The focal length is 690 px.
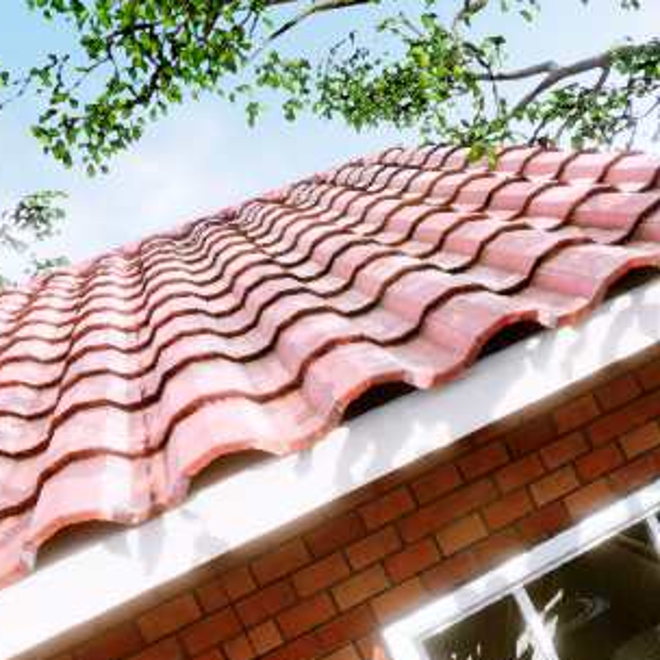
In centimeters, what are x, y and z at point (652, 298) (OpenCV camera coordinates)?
(127, -13, 262)

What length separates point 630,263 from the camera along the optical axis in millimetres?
2555

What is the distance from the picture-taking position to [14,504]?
274 centimetres

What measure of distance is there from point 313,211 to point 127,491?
4307 millimetres

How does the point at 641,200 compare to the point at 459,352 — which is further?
the point at 641,200

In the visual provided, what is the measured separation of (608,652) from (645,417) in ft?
13.7

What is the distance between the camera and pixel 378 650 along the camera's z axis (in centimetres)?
282

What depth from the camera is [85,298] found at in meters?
5.65

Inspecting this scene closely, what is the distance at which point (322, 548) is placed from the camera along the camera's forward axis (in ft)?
9.63

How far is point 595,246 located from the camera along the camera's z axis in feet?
9.66

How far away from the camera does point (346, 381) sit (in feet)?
8.16

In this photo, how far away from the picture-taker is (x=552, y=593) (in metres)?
3.06

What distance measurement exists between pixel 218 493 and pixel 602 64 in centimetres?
1167

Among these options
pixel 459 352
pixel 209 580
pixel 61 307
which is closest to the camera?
pixel 459 352

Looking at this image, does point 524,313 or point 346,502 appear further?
point 346,502

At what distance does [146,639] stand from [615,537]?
218 cm

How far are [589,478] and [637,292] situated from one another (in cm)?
93

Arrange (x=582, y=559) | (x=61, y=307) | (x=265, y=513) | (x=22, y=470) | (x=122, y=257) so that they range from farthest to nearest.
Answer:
(x=122, y=257) → (x=582, y=559) → (x=61, y=307) → (x=22, y=470) → (x=265, y=513)

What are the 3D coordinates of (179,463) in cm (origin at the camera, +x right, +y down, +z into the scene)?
(-49, 46, 239)

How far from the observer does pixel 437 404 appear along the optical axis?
248cm

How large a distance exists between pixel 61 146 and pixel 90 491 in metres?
8.29

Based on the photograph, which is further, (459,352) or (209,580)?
(209,580)

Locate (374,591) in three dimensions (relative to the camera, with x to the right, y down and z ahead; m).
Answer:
(0.19, 1.14, 2.89)
